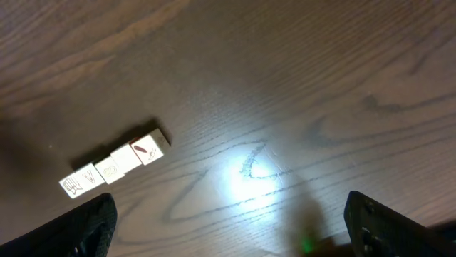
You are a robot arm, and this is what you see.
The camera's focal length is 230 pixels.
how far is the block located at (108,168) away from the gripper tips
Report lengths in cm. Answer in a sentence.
The distance separating the block located at (108,168) from the fingertips is 24 cm.
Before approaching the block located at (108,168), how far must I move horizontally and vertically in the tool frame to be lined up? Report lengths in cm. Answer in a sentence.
Move the gripper 15 cm to the left and 9 cm down.
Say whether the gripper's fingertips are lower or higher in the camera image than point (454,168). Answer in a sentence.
The gripper's fingertips are lower in the camera image.
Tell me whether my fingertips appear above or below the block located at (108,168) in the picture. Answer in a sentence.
The fingertips appear below the block located at (108,168) in the picture.
